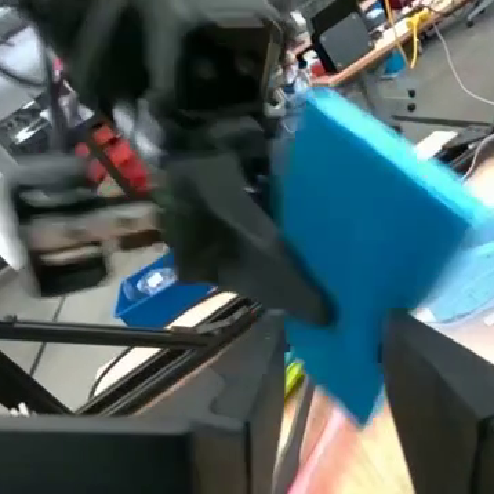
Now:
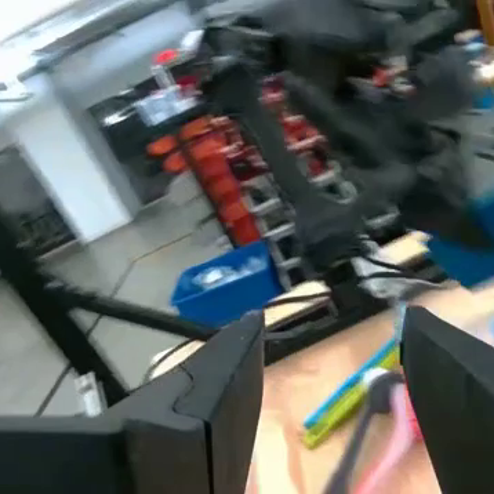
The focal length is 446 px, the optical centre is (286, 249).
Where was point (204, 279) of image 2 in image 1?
[147, 284]
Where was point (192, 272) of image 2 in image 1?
[134, 278]
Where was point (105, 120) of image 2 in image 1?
[16, 137]
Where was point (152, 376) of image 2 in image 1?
[97, 391]
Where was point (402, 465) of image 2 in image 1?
[350, 424]
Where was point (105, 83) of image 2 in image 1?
[4, 98]
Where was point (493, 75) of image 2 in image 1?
[395, 38]
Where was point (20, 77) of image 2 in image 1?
out of view
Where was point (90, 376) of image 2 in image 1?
[21, 407]
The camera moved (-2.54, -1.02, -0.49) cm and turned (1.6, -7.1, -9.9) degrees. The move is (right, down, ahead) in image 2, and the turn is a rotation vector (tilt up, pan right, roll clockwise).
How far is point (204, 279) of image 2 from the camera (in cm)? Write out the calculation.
Same point in image 1: (147, 284)
Lens distortion: small
With the camera's turn undone = (147, 284) rotated by (-1.6, 7.1, 9.9) degrees = (200, 276)
Disparity in x = 200 − 204 = -4 px, too small to triangulate
Depth by eye ≈ 244.9 cm
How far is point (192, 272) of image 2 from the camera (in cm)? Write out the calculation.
Same point in image 1: (134, 278)
Lens distortion: small
With the camera's turn undone = (134, 278) rotated by (-1.6, 7.1, 9.9) degrees = (189, 268)
Disparity in y = 268 − 272 = -4 px, too small to triangulate
Depth by eye ≈ 260.8 cm
